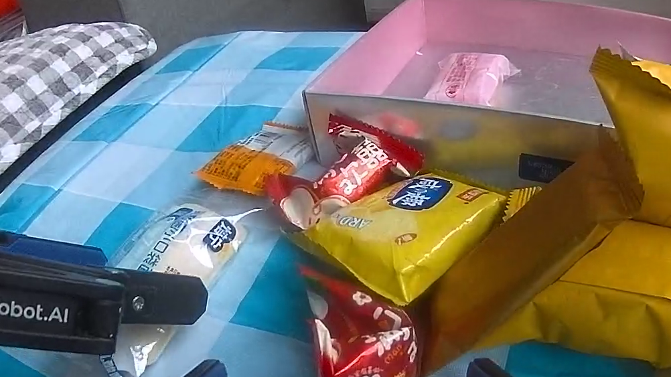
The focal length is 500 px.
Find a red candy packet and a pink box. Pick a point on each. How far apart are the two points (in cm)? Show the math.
Red candy packet: pixel (366, 339), depth: about 14.9 cm
Pink box: pixel (541, 118), depth: about 19.6 cm
Offset across the image: about 11.4 cm
Depth offset = 19.6 - 14.9 = 4.7 cm
Distance = sqrt(offset across the image^2 + depth offset^2) = sqrt(11.4^2 + 4.7^2) = 12.3 cm
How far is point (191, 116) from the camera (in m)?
0.34
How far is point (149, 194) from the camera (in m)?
0.28
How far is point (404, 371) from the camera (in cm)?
15.2
